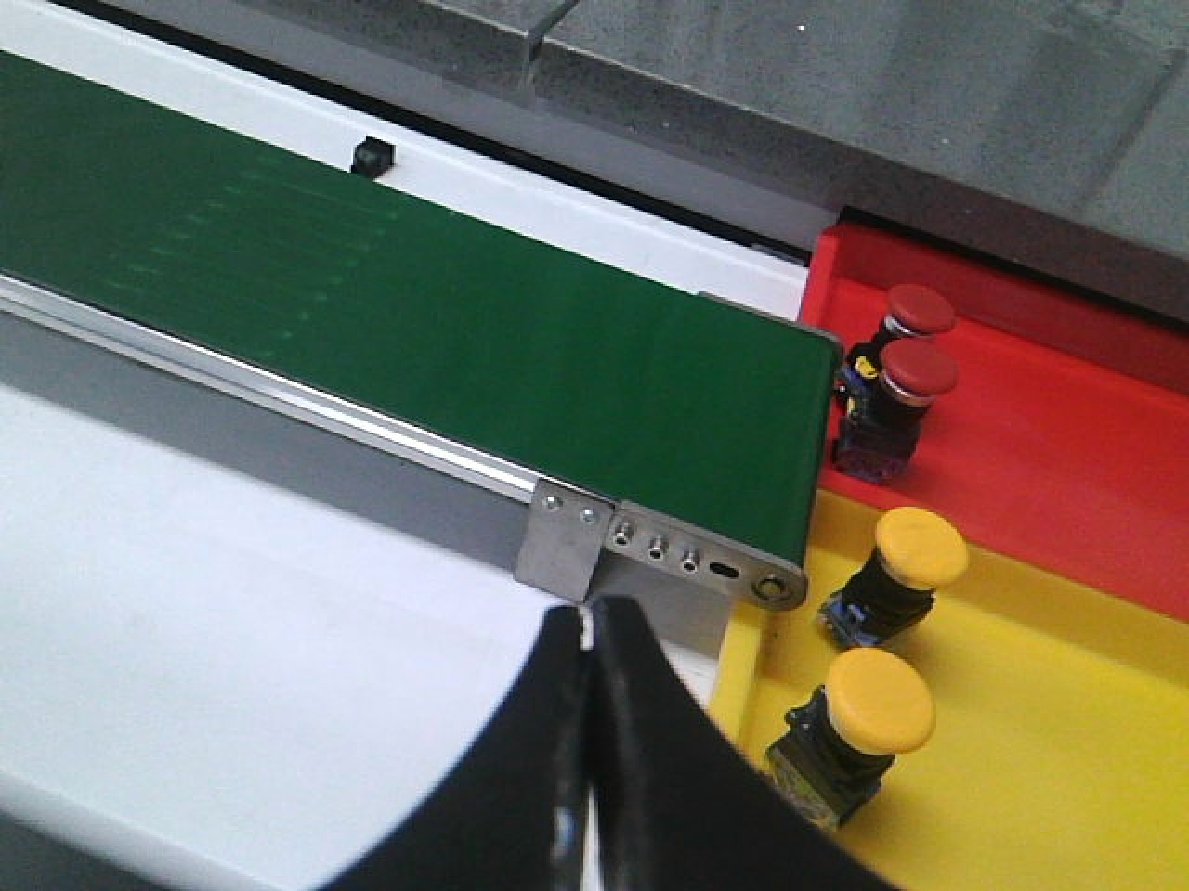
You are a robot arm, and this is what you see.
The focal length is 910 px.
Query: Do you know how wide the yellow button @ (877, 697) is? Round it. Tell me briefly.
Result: 4 cm, roughly.
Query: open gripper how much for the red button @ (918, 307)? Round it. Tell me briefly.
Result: 3 cm
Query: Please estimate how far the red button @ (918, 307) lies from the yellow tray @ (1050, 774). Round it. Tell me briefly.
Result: Best guess: 23 cm.
